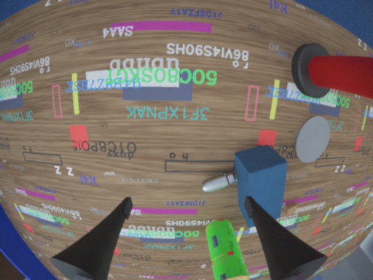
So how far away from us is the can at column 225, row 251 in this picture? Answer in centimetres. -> Approximately 23.5 centimetres
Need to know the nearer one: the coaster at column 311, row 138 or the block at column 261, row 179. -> The block
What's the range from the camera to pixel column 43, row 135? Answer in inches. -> Approximately 9.0 inches
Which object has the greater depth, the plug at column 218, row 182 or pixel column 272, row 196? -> The plug at column 218, row 182
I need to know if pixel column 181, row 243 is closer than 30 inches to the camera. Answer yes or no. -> Yes
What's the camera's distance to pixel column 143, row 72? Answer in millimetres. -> Approximately 211 millimetres
